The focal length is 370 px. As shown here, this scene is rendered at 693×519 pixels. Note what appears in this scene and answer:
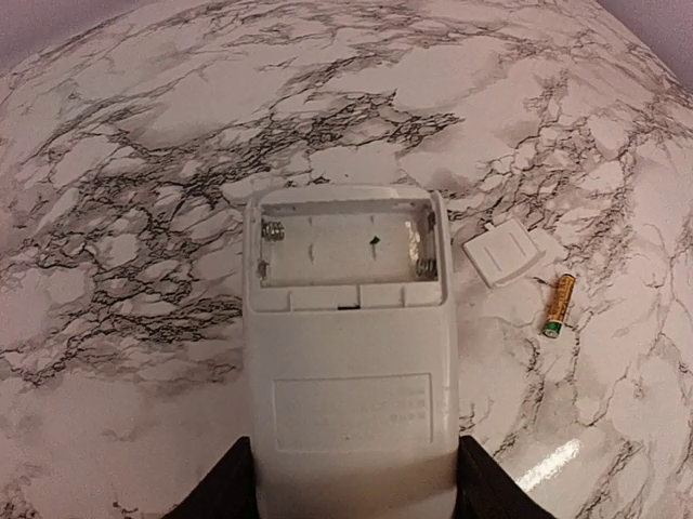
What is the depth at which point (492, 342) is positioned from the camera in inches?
7.49

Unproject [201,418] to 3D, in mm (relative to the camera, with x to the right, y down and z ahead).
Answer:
(-75, 75, 160)

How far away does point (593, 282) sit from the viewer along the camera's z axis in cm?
21.3

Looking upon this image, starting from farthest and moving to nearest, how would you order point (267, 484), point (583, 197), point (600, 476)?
point (583, 197)
point (600, 476)
point (267, 484)

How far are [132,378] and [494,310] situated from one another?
0.203m

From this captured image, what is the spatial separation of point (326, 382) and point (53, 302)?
7.80 inches

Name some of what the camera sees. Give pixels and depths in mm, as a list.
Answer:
- small white battery cover [500, 254]: 211 mm
- white remote control [352, 369]: 85 mm

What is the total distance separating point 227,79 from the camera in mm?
255

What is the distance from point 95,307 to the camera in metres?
0.175

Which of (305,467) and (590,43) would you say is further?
(590,43)

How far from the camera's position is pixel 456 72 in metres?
0.285

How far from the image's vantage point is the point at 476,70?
0.291 metres

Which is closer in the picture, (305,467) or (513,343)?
(305,467)

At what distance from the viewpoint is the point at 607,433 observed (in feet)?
0.565

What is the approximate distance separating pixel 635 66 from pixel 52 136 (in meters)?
0.715

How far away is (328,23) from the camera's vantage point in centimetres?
30.1

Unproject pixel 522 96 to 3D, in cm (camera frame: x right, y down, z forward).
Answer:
(15.4, -15.5, 28.4)

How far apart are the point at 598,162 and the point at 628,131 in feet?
0.325
